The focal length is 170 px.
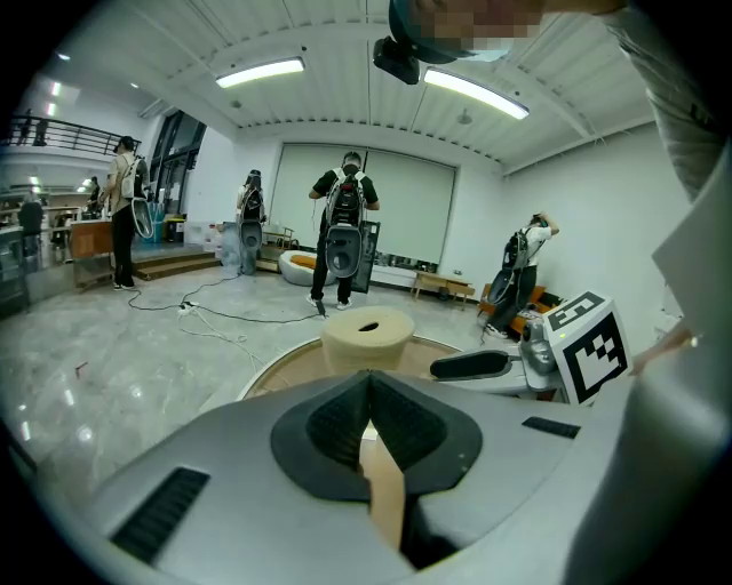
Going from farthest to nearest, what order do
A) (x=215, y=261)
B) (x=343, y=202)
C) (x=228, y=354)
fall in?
(x=215, y=261) → (x=343, y=202) → (x=228, y=354)

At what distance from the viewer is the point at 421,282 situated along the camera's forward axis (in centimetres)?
271.3

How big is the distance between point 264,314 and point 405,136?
12.341ft

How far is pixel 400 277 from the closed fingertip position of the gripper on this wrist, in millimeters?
3191

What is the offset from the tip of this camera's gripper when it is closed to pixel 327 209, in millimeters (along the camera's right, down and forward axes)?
(-341, -752, 1316)

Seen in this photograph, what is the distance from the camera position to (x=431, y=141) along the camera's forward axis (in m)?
2.593

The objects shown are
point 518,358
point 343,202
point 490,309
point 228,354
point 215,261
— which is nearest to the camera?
point 518,358

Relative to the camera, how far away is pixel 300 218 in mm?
3314

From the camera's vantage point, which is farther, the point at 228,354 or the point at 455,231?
the point at 455,231

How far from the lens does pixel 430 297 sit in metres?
3.106

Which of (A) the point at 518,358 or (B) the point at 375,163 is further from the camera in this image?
(B) the point at 375,163

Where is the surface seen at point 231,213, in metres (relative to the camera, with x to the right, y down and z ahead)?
(-2.978, -1.680, 3.081)

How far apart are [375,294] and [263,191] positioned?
3.114 m

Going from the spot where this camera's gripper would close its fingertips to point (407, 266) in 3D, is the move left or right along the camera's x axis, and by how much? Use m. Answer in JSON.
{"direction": "right", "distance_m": 0.852}

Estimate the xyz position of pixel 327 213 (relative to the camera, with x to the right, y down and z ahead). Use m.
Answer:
(-0.332, -0.666, 1.428)

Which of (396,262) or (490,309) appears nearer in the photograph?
(490,309)

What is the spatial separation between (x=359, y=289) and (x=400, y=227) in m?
1.556

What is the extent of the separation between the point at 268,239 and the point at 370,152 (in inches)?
107.67

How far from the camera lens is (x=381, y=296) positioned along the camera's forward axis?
2634 mm

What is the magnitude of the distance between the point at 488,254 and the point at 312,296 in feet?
11.228

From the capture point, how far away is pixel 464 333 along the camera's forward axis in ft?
5.736

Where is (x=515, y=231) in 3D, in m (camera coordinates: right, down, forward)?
(2.794, -1.063, 2.517)

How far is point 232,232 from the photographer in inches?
105.00

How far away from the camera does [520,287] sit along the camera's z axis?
153.9 cm

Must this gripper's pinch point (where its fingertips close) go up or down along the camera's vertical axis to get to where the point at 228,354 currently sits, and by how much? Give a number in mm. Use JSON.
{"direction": "down", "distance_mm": 342}

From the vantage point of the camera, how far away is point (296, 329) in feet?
4.191

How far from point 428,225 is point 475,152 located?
187.4 cm
